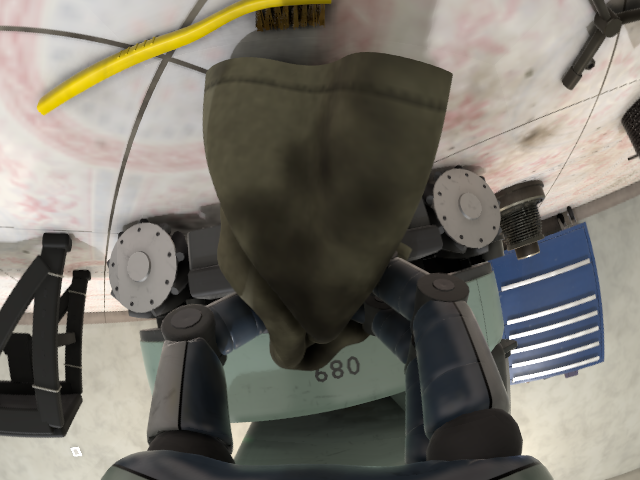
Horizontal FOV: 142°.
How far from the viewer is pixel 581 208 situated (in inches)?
45.88

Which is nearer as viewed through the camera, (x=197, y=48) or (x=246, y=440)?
(x=197, y=48)

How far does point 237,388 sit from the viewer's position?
0.224 metres

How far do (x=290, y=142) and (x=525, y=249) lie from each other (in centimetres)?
66.4

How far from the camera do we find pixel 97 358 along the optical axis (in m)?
1.408

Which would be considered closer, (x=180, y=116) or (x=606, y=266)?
(x=180, y=116)

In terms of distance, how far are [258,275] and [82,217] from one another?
0.304m

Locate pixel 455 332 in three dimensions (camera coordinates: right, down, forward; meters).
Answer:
(0.032, 0.022, 0.053)

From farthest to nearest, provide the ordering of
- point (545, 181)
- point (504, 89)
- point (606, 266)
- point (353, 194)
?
1. point (606, 266)
2. point (545, 181)
3. point (504, 89)
4. point (353, 194)

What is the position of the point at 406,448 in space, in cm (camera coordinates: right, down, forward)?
(2.3, 5.6, 5.1)

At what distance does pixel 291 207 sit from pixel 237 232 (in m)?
0.019

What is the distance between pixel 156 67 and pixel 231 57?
0.144 ft

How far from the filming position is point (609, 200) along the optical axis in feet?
3.249

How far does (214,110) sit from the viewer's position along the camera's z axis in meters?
0.075

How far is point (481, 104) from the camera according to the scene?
18.5 cm

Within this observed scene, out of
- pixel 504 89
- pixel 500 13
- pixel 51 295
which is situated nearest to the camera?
pixel 500 13

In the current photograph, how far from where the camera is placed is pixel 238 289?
86mm

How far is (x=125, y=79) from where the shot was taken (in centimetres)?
9.9

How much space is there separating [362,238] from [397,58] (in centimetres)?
4.3

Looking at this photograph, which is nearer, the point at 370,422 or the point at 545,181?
the point at 370,422

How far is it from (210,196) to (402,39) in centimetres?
24.4

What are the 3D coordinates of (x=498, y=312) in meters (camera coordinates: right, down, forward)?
(0.236, 0.096, 0.276)

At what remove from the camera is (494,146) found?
27.0 cm
